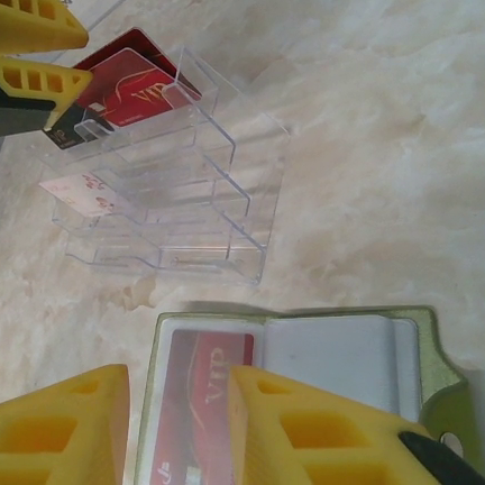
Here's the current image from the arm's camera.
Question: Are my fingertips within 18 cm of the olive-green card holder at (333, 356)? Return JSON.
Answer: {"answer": true}

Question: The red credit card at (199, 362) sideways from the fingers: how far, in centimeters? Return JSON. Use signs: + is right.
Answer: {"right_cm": 1.3}

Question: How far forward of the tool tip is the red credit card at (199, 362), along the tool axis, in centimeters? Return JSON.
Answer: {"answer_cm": 12.2}

